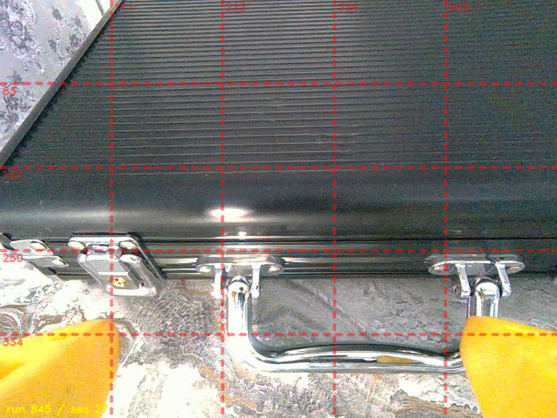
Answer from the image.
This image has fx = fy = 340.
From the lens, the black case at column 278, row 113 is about 14 cm away.
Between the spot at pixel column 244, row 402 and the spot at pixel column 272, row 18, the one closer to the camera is the spot at pixel column 244, row 402.
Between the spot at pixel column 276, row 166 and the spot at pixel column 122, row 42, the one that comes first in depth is the spot at pixel column 276, row 166.
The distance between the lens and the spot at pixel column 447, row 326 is 15 cm.
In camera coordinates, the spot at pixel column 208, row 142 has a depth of 13 cm.
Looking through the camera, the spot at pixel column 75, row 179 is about 12 cm away.
